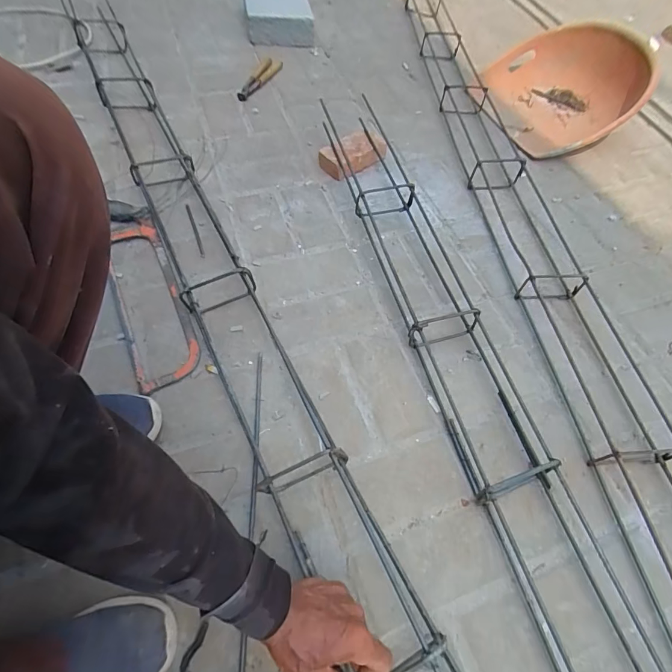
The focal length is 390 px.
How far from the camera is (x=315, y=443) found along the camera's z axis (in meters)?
0.604

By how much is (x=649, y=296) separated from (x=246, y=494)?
33.22 inches

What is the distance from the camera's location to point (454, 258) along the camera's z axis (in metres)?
0.806

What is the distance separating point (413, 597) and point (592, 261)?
29.49 inches

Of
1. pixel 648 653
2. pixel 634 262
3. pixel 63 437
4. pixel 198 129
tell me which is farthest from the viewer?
pixel 198 129

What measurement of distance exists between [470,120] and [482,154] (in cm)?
13.3

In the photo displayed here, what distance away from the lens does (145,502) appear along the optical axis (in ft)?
1.053

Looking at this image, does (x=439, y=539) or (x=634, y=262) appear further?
(x=634, y=262)

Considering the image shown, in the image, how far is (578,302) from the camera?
2.471 feet

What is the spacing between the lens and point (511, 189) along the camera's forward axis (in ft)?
3.129

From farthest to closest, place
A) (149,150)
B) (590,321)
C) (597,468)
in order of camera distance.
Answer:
(149,150)
(590,321)
(597,468)

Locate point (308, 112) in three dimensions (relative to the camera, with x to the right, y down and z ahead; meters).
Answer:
(-0.069, -0.578, 1.044)

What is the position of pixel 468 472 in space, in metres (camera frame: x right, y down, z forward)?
(0.200, 0.206, 0.580)

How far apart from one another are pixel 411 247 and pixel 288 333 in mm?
329

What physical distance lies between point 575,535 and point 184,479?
0.540 meters

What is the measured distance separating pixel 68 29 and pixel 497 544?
66.57 inches

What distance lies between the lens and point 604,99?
111.0 centimetres

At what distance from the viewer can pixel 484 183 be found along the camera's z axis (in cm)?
93.3

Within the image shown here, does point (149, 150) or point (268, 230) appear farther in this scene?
point (149, 150)

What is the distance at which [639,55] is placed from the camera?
3.439 feet

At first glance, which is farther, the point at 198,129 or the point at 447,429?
the point at 198,129

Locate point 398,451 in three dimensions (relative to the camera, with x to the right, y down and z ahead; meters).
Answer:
(0.098, 0.178, 0.599)

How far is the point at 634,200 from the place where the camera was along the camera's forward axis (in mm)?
946
